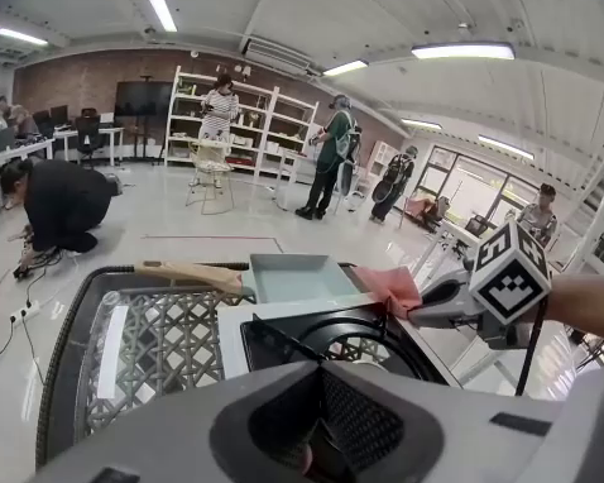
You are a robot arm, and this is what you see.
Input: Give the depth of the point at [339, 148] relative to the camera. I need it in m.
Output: 2.253
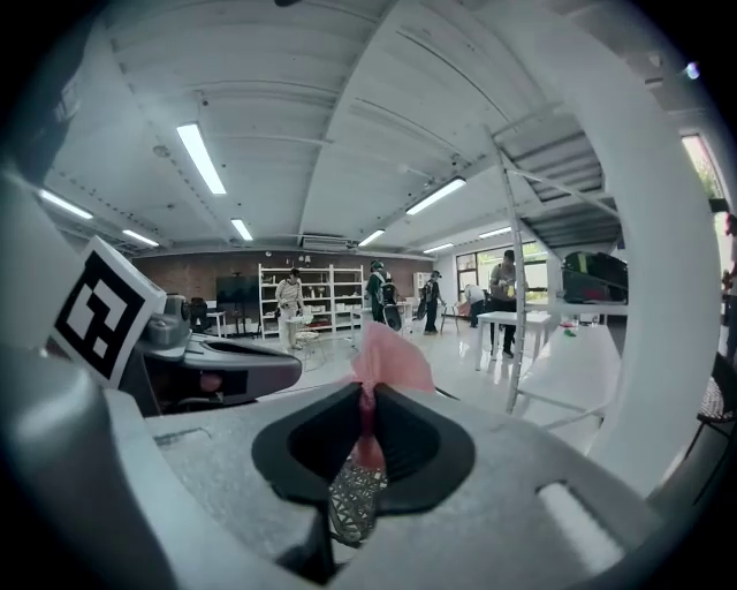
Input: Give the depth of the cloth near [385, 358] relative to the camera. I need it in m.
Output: 0.101
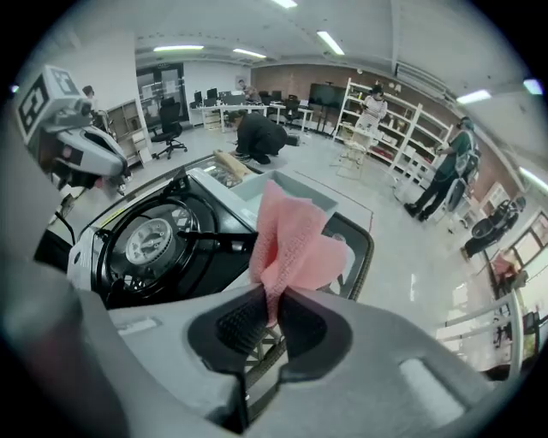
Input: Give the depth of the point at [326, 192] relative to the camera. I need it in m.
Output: 1.548
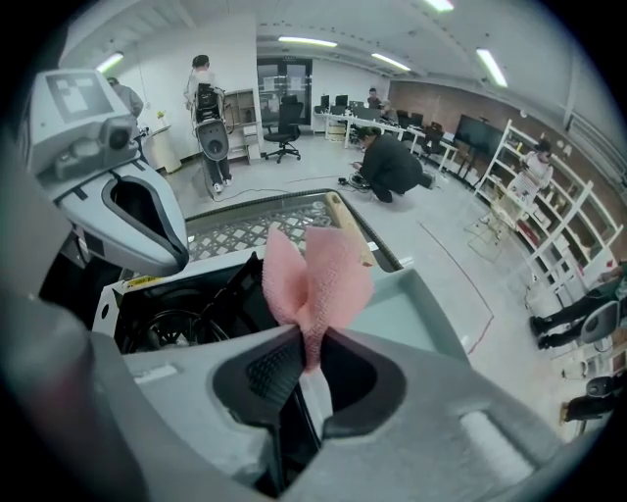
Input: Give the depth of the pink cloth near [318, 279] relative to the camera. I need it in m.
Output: 0.101
